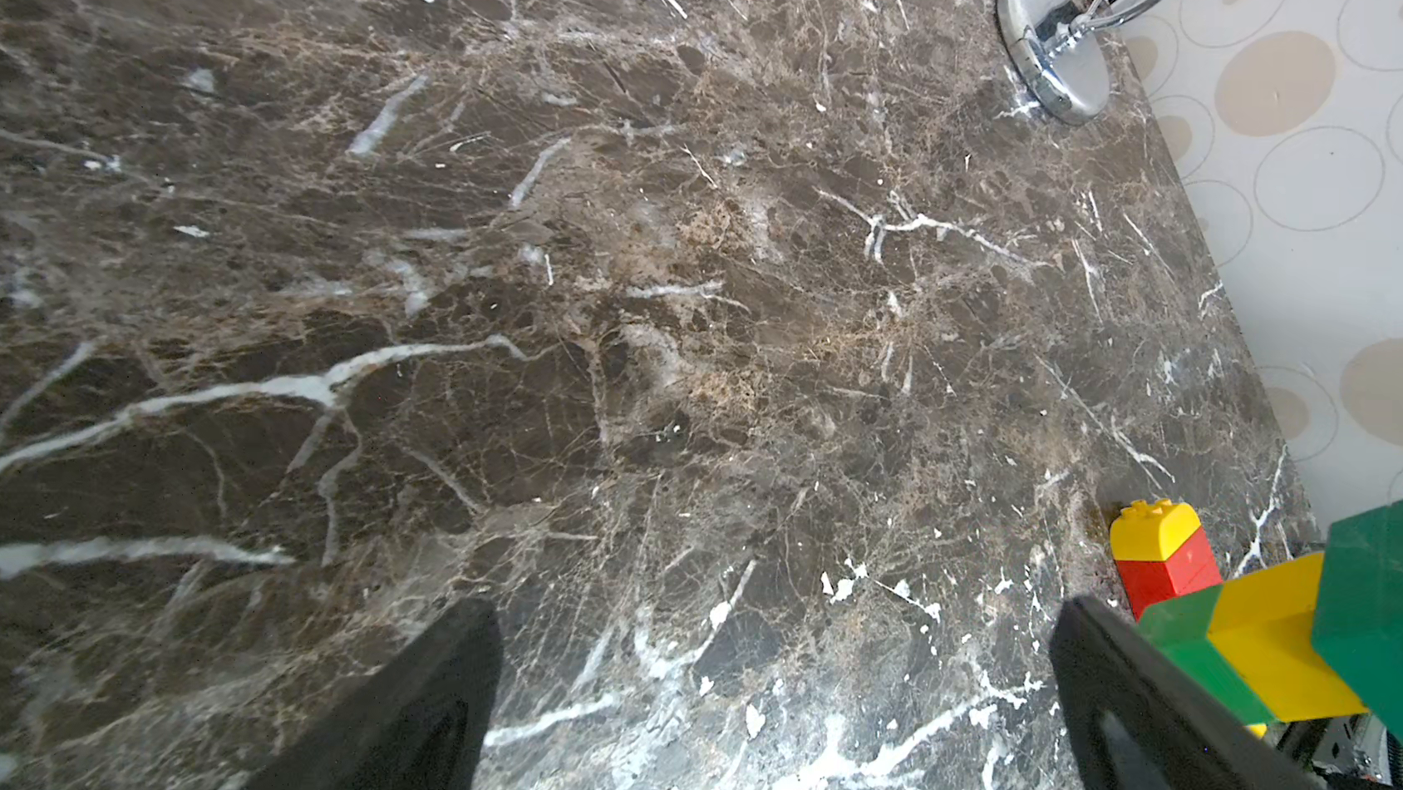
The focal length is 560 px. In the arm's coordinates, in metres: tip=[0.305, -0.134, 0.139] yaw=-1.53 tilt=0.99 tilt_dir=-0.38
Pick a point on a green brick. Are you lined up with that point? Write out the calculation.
Green brick: at (1400, 619)
Spot straight below the gripper: (580, 599)
Gap right in the image ≈ 0.178 m
Gap up in the image ≈ -0.004 m
Image right, in the arm's axes = (cos(yaw), sin(yaw)) = (cos(-1.53), sin(-1.53)) = (0.041, -0.999)
Image up, in the arm's axes = (-sin(yaw), cos(yaw)) = (0.999, 0.041)
Move = gap right * image right + gap up * image up = 0.178 * (0.041, -0.999) + (-0.004) * (0.999, 0.041) = (0.003, -0.178) m
Target = tip + move = (0.305, -0.134) + (0.003, -0.178) = (0.308, -0.312) m
Length of the move = sqrt(0.003^2 + (-0.178)^2) = 0.178 m
Lined up (within 0.02 m)? 0.178 >= 0.02, so no
